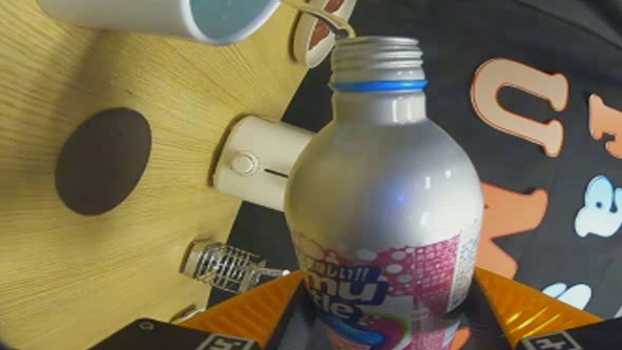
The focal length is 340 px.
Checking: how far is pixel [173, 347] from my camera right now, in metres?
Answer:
0.079 m.
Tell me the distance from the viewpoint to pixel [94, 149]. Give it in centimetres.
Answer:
21.2 cm.
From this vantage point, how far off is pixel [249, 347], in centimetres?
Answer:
8.3 cm.
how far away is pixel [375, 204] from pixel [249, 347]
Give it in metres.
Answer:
0.058 m.
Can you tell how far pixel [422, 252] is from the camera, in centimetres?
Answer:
9.4 cm.
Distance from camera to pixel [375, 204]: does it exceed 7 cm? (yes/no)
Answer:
Yes.
